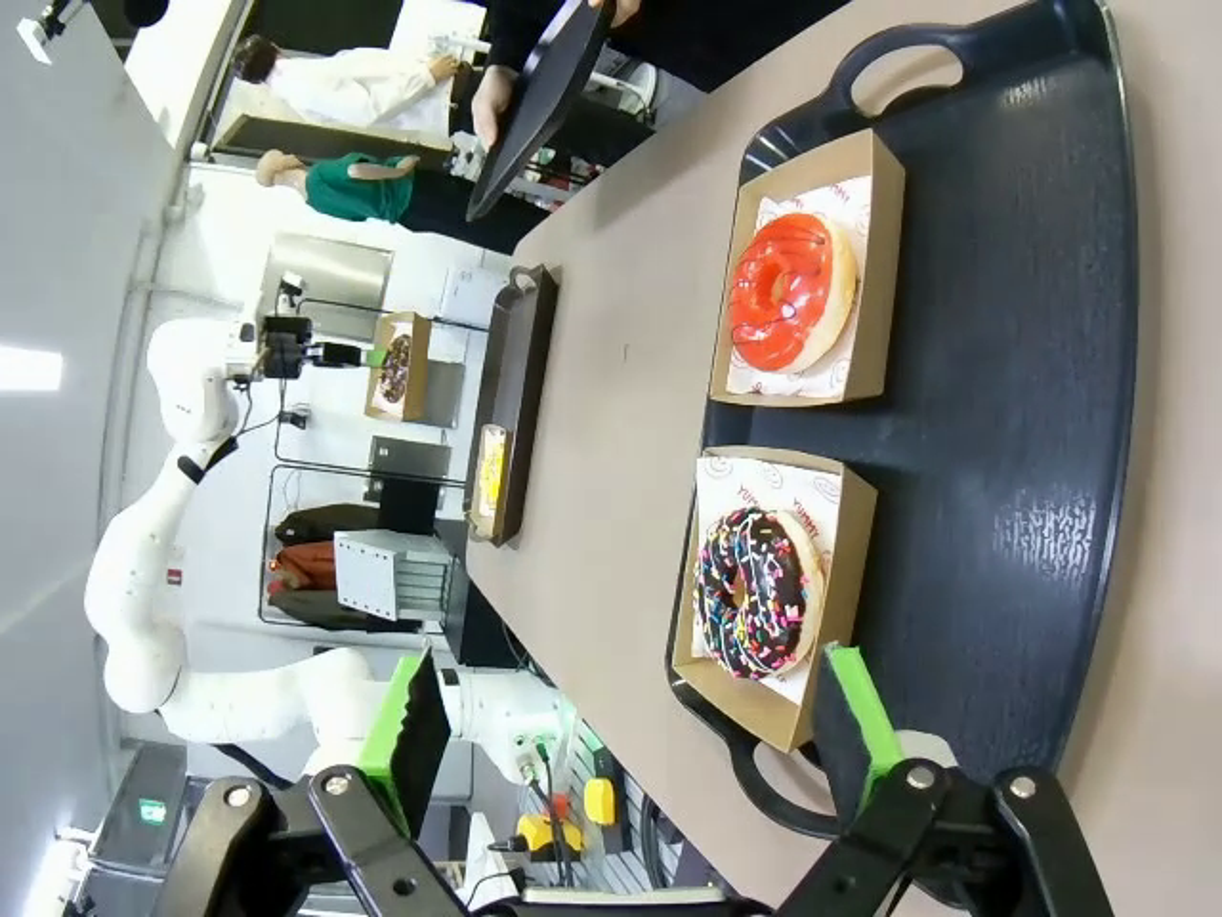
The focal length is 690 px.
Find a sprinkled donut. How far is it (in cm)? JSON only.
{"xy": [757, 597], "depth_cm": 35.1}
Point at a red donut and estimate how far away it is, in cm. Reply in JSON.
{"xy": [795, 276], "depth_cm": 37.0}
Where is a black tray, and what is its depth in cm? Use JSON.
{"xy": [990, 447], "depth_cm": 26.8}
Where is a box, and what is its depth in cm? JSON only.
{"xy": [850, 371], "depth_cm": 32.5}
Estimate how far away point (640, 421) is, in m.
0.611
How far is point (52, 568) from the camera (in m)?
2.771
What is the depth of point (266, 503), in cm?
416.8
